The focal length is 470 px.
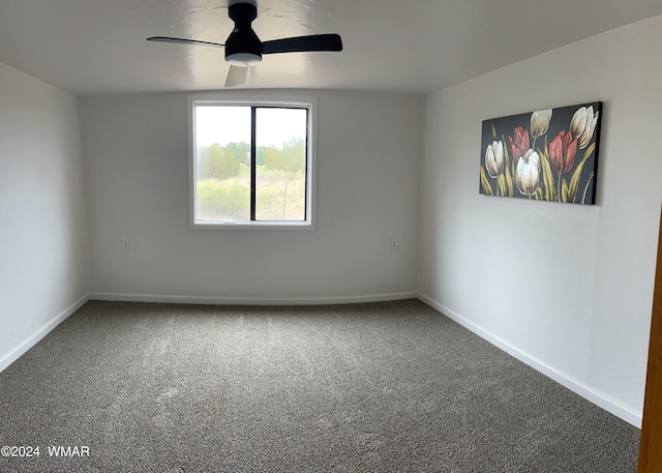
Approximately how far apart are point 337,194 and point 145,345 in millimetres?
2336

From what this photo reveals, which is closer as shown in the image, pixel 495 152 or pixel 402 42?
pixel 402 42

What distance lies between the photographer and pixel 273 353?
3.68 m

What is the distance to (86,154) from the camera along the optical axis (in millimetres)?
4832

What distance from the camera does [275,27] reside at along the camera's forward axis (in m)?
2.72

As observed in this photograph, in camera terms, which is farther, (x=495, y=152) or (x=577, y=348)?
(x=495, y=152)

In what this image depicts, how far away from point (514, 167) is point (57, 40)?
3.18m

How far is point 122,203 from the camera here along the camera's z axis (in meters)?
4.91

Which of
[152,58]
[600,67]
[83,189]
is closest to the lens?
[600,67]

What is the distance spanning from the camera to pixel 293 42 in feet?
8.51

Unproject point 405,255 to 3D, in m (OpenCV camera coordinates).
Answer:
(0.82, 0.20, 5.17)

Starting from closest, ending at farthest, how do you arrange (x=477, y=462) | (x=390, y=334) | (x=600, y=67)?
(x=477, y=462)
(x=600, y=67)
(x=390, y=334)

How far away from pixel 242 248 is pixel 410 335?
1.96 metres

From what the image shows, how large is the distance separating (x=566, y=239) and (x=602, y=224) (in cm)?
30

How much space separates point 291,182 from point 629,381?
346cm

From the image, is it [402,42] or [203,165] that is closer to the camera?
[402,42]

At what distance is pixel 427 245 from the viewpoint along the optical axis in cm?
503

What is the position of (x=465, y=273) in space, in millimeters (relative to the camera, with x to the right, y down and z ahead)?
(1233, 340, 4340)

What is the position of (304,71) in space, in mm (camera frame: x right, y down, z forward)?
(-220, -1369, 3953)

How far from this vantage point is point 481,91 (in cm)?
397

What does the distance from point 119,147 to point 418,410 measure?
3870 mm

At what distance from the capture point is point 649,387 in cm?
122

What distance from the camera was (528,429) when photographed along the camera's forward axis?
2.61 m
